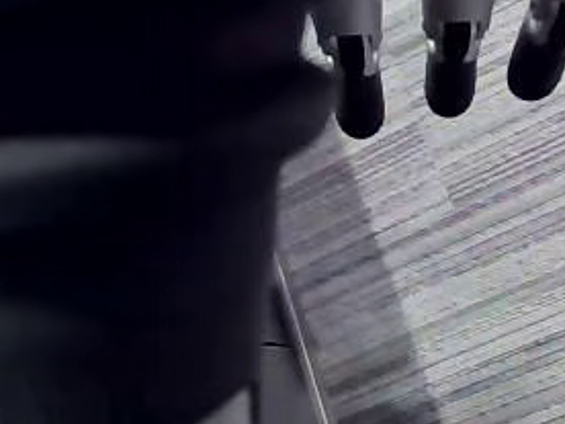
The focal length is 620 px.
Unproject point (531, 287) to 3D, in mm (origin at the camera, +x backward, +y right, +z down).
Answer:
(-570, 240, 73)

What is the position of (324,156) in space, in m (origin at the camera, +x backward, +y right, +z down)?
(-0.709, 0.049, -0.063)

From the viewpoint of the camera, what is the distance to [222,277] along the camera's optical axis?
6.2cm

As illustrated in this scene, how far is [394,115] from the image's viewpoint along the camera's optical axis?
0.680 metres

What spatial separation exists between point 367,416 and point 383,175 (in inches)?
10.06

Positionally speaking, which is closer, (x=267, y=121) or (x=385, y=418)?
(x=267, y=121)

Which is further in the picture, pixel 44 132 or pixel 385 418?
pixel 385 418

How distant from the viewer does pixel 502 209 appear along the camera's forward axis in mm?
600

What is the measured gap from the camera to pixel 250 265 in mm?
65

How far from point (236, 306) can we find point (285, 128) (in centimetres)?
1.9

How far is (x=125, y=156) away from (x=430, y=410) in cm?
59.4

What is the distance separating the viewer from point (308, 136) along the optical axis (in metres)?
0.065

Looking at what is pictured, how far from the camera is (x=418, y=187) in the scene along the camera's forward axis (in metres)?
0.647

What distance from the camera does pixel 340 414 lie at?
2.063 feet

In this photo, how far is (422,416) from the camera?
59.0 cm

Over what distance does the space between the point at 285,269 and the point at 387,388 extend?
6.92 inches

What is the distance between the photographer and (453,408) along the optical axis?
0.579m

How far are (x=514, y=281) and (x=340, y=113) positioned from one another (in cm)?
48.8

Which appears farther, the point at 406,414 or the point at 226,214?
the point at 406,414

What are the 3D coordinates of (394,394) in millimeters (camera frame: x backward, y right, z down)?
(-608, 112, 184)
